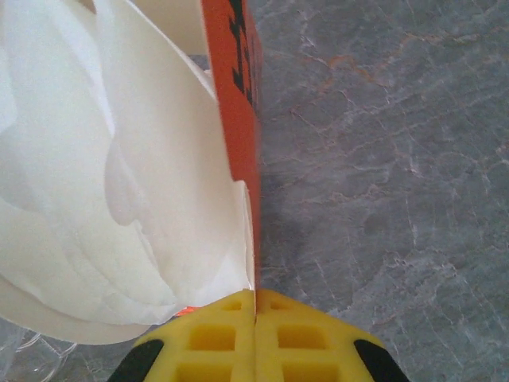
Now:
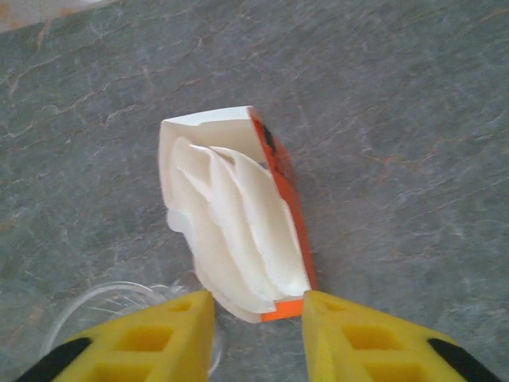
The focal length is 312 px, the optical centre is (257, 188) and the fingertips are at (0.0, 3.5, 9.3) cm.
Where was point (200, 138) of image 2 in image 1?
out of view
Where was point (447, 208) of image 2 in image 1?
[404, 134]
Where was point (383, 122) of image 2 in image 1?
[335, 4]
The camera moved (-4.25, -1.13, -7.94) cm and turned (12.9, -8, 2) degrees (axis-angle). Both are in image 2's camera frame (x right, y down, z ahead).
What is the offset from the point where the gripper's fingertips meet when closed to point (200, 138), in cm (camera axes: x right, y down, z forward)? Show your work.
Match in image 1: out of view, so can't triangulate
Depth ≈ 17.6 cm
Right of the camera = (x - centre x) × depth / focal length = (200 - 257) × 17.6 / 312 = -3.2 cm
Down from the camera = (y - centre y) × depth / focal length = (138 - 188) × 17.6 / 312 = -2.8 cm
From the fingertips = (right, down, depth) - fingertips = (-3.2, -2.8, 17.6) - (0.0, 3.5, 9.3) = (-3.2, -6.3, 8.3) cm
Would the fingertips close on that exact spot? no
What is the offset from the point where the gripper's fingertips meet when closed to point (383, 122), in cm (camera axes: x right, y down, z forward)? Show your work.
Match in image 1: (335, 4)
Lens distortion: small
Corrected for the turn = (335, 4) rotated by (-12.9, 8, -2) degrees = (368, 80)
Shift in y = 80 - 122 = -42 px
Pixels from centre = 80 - 188 = -108 px
Depth = (focal length × move down - pixels from centre × move ahead) / shift = (312 × (-1.13) - (-108) × (-7.94)) / (-42) = (-352.56 - 857.52) / (-42) = -1210.08 / (-42) = 28.8 cm
Right of the camera = (x - centre x) × depth / focal length = (383 - 257) × 28.8 / 312 = 11.6 cm
Down from the camera = (y - centre y) × depth / focal length = (122 - 188) × 28.8 / 312 = -6.1 cm
From the fingertips = (right, down, depth) - fingertips = (11.6, -6.1, 28.8) - (0.0, 3.5, 9.3) = (11.6, -9.6, 19.5) cm
Would the fingertips close on that exact spot? no
